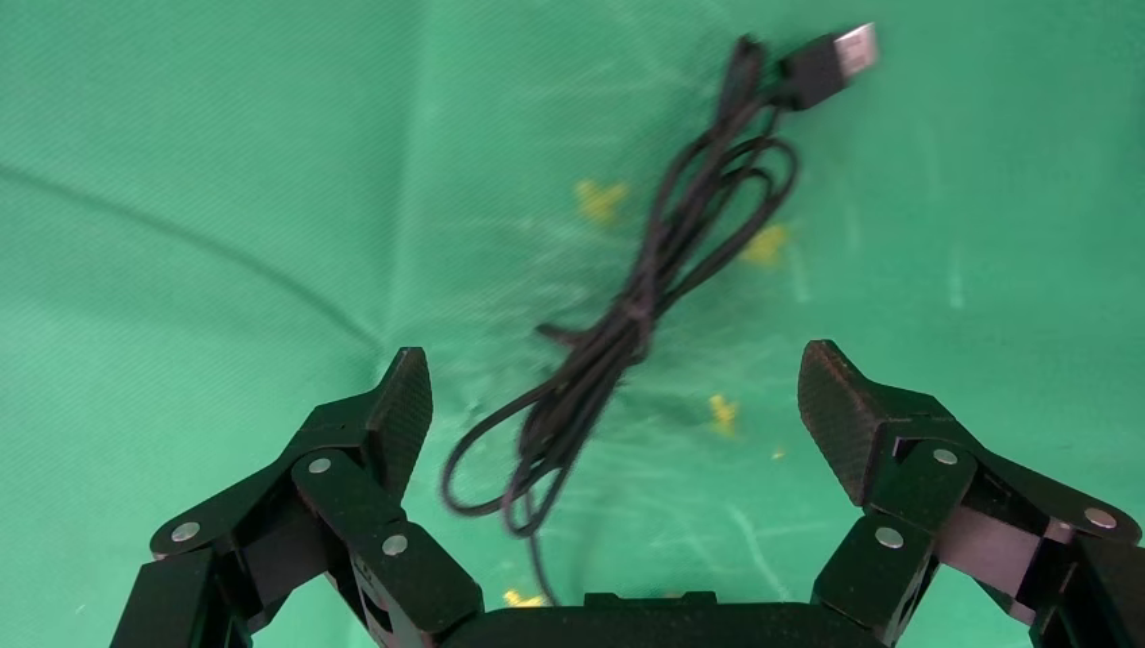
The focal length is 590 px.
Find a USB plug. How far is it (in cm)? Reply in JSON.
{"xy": [817, 70], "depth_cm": 17.6}
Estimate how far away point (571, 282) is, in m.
0.19
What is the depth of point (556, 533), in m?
0.21
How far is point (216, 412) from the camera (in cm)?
18.8
